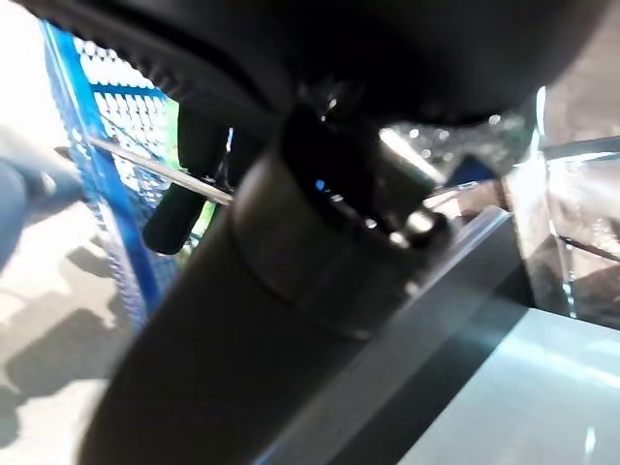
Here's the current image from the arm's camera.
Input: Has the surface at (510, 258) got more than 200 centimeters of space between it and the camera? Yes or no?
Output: No.
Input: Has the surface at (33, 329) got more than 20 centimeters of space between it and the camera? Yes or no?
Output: Yes.
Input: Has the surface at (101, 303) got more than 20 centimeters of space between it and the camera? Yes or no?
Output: Yes.
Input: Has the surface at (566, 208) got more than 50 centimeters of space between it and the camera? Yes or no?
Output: Yes.
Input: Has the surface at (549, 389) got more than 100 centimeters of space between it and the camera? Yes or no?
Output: No.
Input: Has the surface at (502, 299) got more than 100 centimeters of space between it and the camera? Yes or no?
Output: No.
